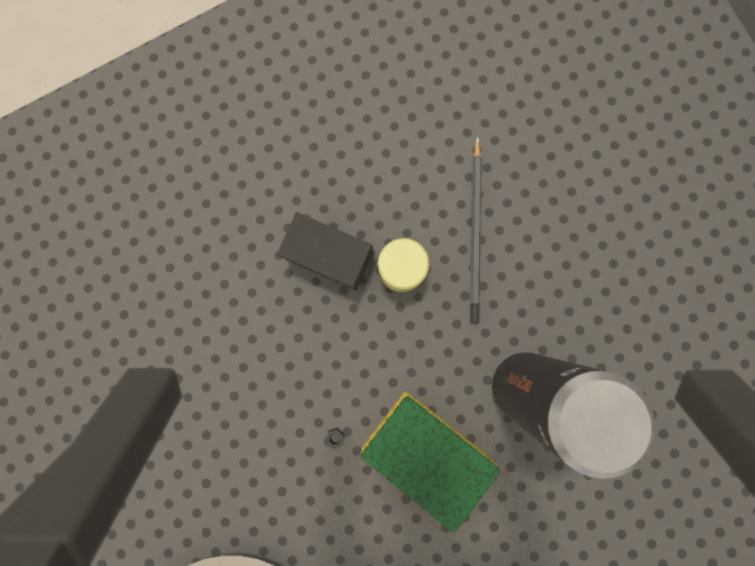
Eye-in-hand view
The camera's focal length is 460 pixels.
The left-right offset of point (54, 285) with respect to the end effector is 27.4 cm left.
To land the fingertips on the nut, translate the gripper 4.5 cm left, 20.6 cm down and 18.5 cm forward.
For the fingertips to be even with the cylinder near (402, 264), the arm must advance 22.1 cm.
To bring the jaws onto the can near (577, 412) vertically in the wrist view, the gripper should travel 10.1 cm down.
Compared with the fingertips, the block near (326, 251) sits off to the side by 4.9 cm left.
To bring the tool in line with the can near (577, 412), nudge it right.
The lateral and vertical move bringing the gripper in line with the sponge near (429, 461) is 2.7 cm right and 20.8 cm down.
The separation between the fingertips and the pencil measures 28.3 cm.
